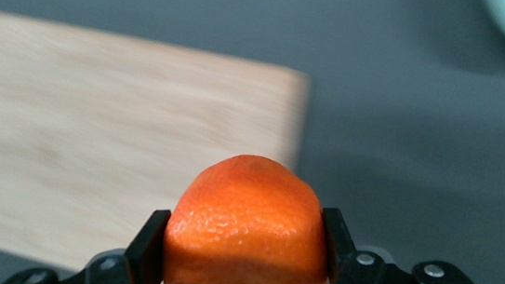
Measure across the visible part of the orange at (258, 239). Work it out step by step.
Real span ≈ 6.2 cm
Edges: (165, 239), (324, 239)
Span in pixels = 324 − 165 = 159 px
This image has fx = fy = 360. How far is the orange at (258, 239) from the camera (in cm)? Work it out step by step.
Distance = focal length × real span / span in pixels = 360 × 6.2 / 159 = 14.0 cm
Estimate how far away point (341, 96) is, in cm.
27.5
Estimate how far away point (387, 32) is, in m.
0.259
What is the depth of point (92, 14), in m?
0.294
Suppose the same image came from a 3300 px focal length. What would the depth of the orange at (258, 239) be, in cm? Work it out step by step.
Distance = focal length × real span / span in pixels = 3300 × 6.2 / 159 = 128.7 cm
